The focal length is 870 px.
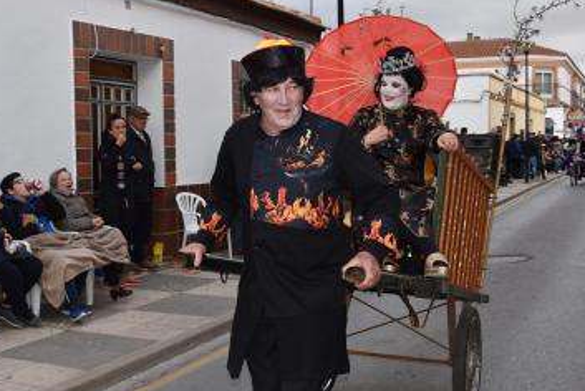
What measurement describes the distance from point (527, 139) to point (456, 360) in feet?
97.5

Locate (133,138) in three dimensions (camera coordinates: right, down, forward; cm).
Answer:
(-180, -65, 975)

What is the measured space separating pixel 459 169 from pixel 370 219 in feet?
4.34

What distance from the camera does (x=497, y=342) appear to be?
725 cm

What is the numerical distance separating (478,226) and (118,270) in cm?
451

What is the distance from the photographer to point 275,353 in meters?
3.63

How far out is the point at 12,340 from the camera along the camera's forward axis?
22.9 feet

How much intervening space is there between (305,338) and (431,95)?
2.27m

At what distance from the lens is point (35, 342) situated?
694 cm

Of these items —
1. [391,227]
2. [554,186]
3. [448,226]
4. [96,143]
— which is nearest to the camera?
[391,227]

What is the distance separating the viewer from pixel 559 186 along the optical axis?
3033 centimetres

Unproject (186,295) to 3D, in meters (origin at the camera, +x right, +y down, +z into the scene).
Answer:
(-1.12, 1.06, 9.09)

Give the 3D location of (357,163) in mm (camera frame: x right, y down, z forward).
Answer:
(262, -132, 3595)

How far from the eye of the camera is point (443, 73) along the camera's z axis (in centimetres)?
529

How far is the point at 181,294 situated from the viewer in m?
9.18

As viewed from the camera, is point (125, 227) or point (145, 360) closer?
point (145, 360)

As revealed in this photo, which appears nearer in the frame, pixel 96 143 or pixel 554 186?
pixel 96 143

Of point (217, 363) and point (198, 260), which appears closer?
point (198, 260)

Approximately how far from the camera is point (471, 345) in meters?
5.11

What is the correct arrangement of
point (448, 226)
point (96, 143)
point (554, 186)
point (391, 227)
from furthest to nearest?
point (554, 186)
point (96, 143)
point (448, 226)
point (391, 227)

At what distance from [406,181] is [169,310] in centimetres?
377

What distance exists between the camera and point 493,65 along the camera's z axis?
256 feet

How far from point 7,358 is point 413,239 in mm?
3352
